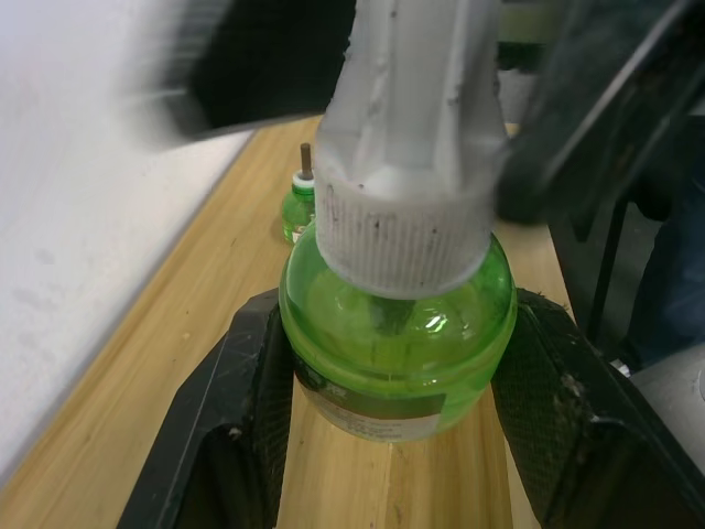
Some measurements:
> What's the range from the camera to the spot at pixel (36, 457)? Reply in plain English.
I'd estimate 8.9 inches.
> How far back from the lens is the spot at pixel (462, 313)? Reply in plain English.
Estimated at 2.6 inches.
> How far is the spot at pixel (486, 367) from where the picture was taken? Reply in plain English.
It's 2.8 inches away.
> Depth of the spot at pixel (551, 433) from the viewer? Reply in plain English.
Roughly 2.5 inches from the viewpoint.
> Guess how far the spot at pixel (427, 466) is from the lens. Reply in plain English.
Approximately 8.7 inches.
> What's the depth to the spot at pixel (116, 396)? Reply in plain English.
Approximately 9.8 inches.
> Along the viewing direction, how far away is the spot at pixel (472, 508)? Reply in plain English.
Roughly 8.1 inches from the viewpoint.
